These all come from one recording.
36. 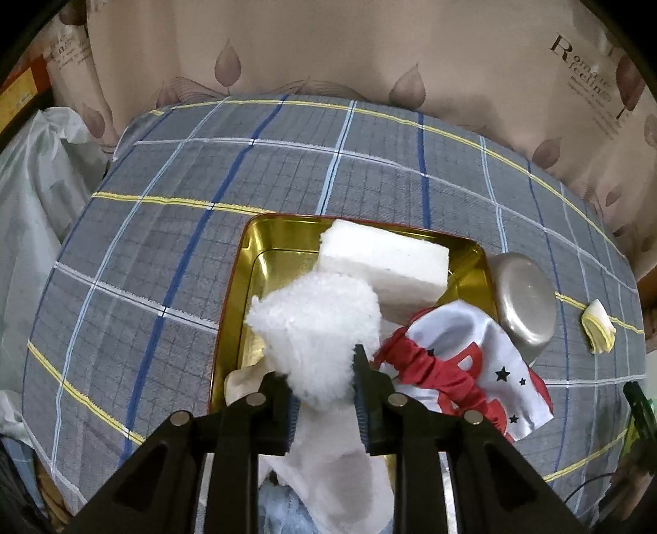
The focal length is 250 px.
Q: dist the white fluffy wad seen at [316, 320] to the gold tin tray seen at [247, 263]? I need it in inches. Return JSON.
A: {"estimate_in": 3}
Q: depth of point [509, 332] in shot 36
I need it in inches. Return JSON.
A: {"estimate_in": 6}
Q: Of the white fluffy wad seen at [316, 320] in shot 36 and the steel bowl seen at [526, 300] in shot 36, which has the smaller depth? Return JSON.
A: {"estimate": "white fluffy wad"}
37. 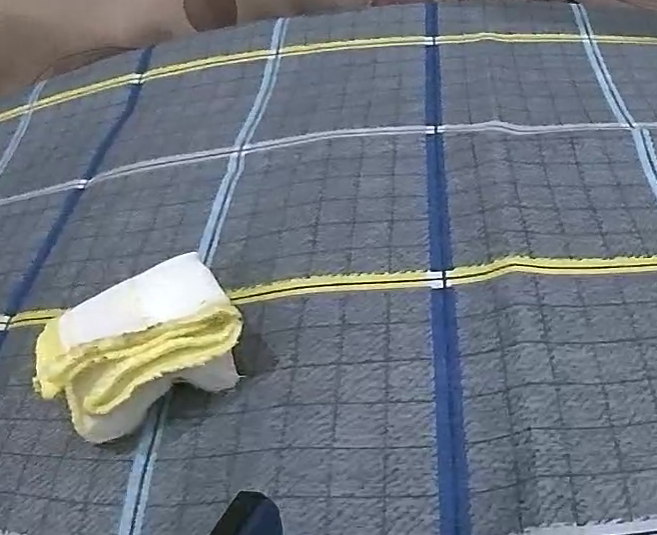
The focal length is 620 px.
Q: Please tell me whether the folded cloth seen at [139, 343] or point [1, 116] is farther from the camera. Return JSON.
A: {"estimate": "point [1, 116]"}
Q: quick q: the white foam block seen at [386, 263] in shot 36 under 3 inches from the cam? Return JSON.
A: {"estimate": false}
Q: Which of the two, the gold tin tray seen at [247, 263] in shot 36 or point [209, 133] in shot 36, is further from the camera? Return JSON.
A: {"estimate": "point [209, 133] in shot 36"}
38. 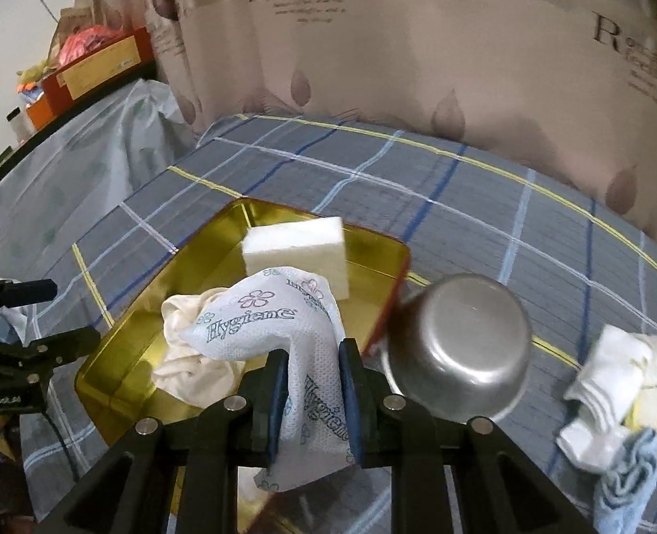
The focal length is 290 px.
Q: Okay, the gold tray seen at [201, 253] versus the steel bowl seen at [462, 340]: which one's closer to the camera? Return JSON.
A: {"estimate": "steel bowl"}
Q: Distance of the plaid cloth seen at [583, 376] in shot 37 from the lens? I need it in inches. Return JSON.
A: {"estimate_in": 7}
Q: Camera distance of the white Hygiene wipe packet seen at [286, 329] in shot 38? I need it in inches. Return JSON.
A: {"estimate_in": 4}
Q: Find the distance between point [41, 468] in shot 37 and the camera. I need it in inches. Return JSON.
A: {"estimate_in": 8}
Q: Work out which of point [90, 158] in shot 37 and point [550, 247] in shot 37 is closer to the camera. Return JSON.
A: {"estimate": "point [550, 247] in shot 37"}
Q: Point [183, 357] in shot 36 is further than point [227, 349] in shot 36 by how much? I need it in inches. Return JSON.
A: {"estimate_in": 1}
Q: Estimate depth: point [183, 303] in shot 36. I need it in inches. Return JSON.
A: {"estimate_in": 7}
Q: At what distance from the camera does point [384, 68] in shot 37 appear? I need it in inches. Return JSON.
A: {"estimate_in": 15}
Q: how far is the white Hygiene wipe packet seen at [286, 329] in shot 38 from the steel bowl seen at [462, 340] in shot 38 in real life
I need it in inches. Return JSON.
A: {"estimate_in": 5}
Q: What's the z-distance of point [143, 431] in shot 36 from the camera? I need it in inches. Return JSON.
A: {"estimate_in": 5}
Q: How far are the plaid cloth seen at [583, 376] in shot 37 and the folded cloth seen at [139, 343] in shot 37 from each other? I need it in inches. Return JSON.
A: {"estimate_in": 6}
